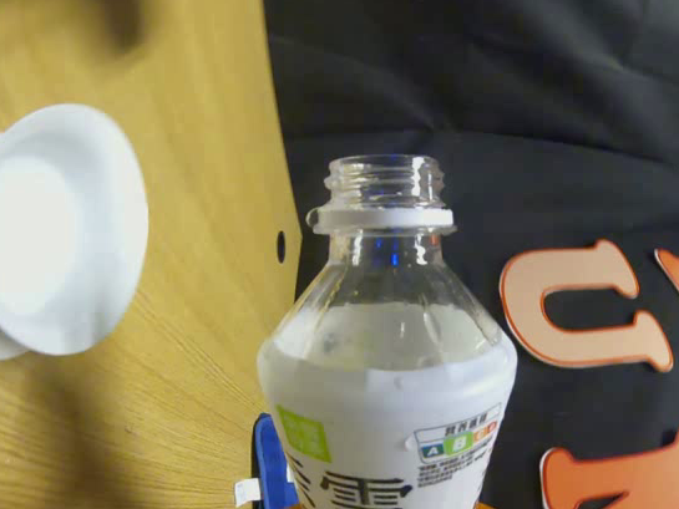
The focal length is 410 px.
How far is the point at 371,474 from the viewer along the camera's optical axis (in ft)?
0.209

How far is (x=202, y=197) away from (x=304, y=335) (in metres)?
0.369

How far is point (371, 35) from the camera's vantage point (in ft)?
2.343

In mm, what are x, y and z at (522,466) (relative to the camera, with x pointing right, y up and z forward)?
(256, -330, 444)

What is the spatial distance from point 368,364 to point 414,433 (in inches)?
0.64

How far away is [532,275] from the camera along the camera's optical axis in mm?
690

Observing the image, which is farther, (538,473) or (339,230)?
(538,473)

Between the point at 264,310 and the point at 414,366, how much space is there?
53.6cm

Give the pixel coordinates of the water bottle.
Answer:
(385, 422)

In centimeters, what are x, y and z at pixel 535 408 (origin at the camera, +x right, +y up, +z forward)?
(29.3, -25.4, 50.5)

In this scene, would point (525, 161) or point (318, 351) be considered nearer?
point (318, 351)

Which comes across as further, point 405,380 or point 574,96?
point 574,96

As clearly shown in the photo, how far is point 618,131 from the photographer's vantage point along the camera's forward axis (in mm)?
873

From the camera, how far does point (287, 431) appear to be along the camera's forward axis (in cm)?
7.2

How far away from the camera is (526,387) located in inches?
21.02

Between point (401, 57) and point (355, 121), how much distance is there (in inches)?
7.92

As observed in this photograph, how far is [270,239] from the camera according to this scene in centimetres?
66.2

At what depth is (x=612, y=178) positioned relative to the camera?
894mm
